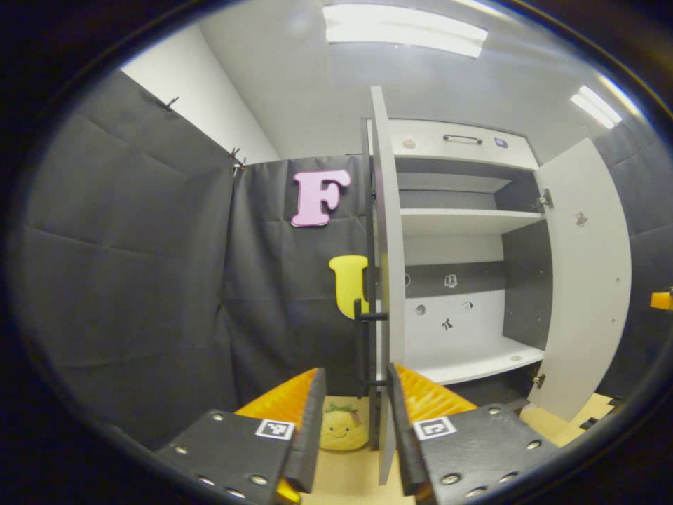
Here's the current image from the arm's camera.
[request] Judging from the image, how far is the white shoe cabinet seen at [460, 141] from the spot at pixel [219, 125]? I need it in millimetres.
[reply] 1807 mm
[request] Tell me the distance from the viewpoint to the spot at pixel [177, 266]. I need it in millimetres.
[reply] 717 mm
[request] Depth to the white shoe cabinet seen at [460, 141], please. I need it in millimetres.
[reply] 393 mm
